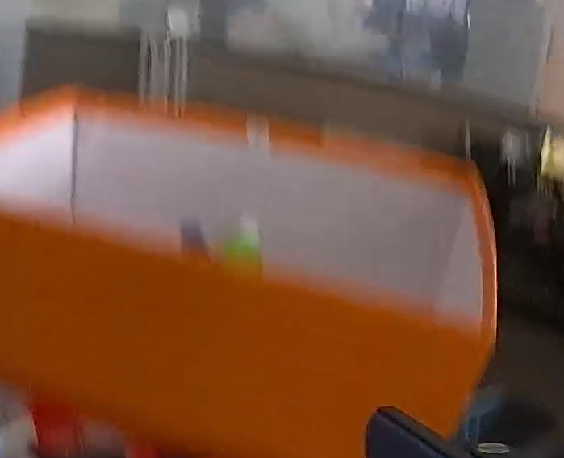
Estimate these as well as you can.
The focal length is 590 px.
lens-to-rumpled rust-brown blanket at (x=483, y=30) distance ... not found
